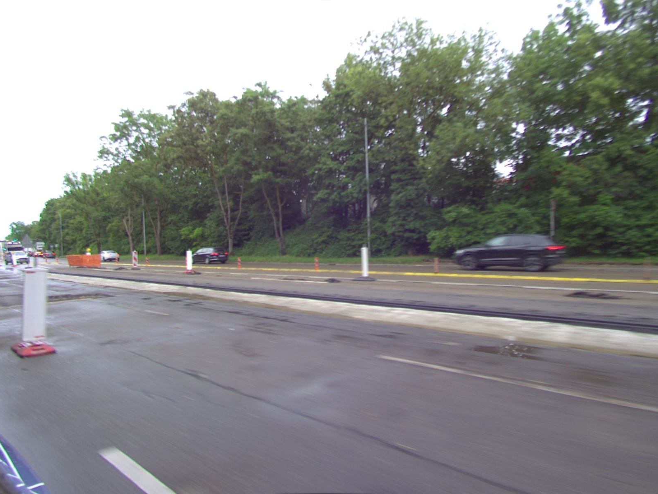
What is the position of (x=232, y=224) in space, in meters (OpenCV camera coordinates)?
(-11.37, -2.63, 48.34)

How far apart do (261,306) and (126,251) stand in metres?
55.1

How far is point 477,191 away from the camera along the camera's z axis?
2739 cm

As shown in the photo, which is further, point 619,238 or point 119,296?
point 619,238

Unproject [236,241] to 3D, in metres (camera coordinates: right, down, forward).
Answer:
(-9.90, -0.54, 43.84)

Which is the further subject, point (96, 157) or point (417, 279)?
point (96, 157)

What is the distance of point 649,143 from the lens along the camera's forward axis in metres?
20.7

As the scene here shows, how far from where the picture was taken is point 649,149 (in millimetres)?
20806

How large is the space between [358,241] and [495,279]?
609 inches

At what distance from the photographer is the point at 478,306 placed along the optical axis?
9326mm

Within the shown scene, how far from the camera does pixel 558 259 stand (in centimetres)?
1755

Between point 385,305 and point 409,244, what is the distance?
17.3 meters

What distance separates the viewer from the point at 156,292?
1579 cm

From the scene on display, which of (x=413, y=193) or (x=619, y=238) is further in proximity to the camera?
(x=413, y=193)

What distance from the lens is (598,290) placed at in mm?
11212

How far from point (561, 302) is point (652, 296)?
2.56 metres

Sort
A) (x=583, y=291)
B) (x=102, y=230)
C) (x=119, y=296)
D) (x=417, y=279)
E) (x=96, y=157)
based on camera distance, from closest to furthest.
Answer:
(x=583, y=291) < (x=119, y=296) < (x=417, y=279) < (x=96, y=157) < (x=102, y=230)

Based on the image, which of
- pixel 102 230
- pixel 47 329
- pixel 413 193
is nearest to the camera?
pixel 47 329

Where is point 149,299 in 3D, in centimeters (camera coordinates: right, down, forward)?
(-584, 167, 1332)

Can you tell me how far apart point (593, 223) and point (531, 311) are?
1519 cm

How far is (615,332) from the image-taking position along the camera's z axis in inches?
264

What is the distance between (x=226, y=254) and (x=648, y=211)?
2906cm

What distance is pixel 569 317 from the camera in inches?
297
